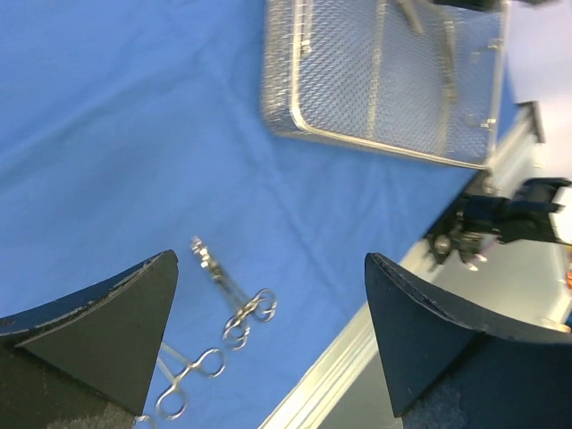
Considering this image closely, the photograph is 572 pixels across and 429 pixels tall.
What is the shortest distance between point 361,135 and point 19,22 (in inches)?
13.68

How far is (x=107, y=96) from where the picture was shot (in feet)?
0.93

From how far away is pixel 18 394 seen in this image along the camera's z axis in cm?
6.2

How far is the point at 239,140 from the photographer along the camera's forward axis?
0.35 meters

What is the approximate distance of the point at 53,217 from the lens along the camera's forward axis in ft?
0.89

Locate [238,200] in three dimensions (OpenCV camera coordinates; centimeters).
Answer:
(-4.7, -1.8, 35.8)

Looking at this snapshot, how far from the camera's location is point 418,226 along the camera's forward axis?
52.5cm

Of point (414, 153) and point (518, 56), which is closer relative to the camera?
point (414, 153)

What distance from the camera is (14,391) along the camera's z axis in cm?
6.1

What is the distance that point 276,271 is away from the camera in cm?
39.3

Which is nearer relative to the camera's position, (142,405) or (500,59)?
(142,405)

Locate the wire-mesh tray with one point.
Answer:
[384,90]

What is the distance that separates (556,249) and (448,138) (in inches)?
21.43

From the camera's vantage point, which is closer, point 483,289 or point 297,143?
point 297,143

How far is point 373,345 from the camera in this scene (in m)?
0.50

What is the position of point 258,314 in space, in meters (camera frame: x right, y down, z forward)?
(-0.028, 0.105, 0.385)

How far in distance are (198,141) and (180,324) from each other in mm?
176

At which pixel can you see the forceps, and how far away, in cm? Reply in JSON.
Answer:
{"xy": [228, 290], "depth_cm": 36.3}

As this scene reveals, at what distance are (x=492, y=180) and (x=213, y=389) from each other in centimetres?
56.8
